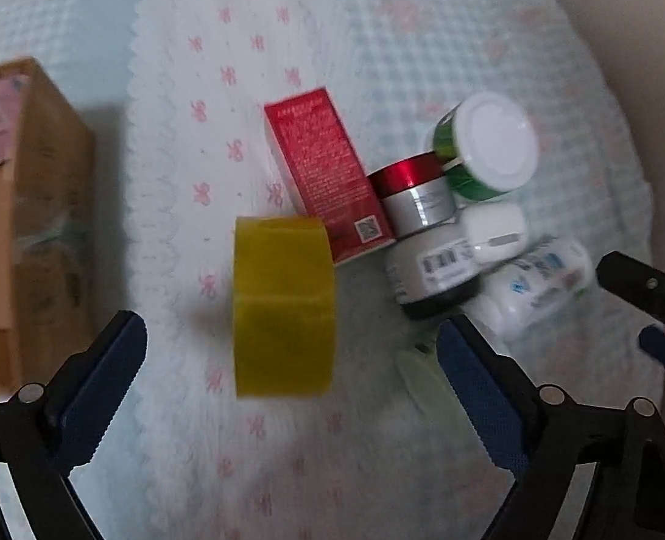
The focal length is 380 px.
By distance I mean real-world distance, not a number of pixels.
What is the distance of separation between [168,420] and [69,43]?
0.315m

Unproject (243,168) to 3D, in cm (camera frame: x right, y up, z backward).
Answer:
(-5.9, 6.7, -23.9)

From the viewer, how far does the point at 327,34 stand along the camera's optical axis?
258 millimetres

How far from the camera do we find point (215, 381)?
222mm

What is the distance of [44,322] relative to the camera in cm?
13.9

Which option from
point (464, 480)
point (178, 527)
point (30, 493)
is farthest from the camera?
point (464, 480)

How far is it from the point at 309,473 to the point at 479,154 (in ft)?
0.749

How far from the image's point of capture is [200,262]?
0.229 metres

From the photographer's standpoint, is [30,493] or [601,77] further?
[601,77]

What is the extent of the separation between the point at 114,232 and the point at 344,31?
0.771 ft

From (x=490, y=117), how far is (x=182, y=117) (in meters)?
0.213

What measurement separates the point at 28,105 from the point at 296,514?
28.9 cm

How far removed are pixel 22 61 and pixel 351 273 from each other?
9.21 inches

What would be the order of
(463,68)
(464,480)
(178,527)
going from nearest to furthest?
1. (178,527)
2. (464,480)
3. (463,68)

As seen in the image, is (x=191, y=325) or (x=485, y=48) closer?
(x=191, y=325)

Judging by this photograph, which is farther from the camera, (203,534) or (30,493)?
(203,534)

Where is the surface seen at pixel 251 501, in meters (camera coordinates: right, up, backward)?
(-0.049, -0.158, -0.213)

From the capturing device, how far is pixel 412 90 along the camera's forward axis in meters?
0.264

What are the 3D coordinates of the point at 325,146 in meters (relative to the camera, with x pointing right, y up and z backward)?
(-0.003, 0.069, -0.204)

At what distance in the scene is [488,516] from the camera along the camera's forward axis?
0.234m

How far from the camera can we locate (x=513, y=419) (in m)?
0.072

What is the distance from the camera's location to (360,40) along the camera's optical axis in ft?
0.860

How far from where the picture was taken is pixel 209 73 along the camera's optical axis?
9.44 inches
